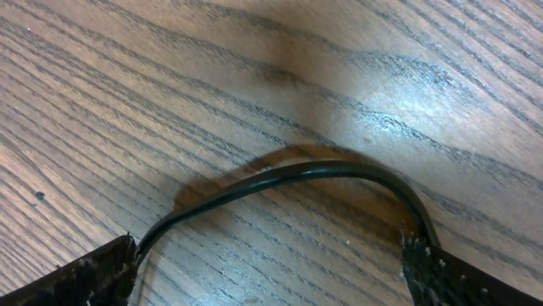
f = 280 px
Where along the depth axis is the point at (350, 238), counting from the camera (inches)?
4.0 in
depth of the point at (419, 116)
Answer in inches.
3.6 in
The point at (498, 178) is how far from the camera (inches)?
3.6 in
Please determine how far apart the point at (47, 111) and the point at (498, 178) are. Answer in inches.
6.7 in
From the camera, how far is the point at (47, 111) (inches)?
4.4 in
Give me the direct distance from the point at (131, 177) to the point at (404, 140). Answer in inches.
4.1 in
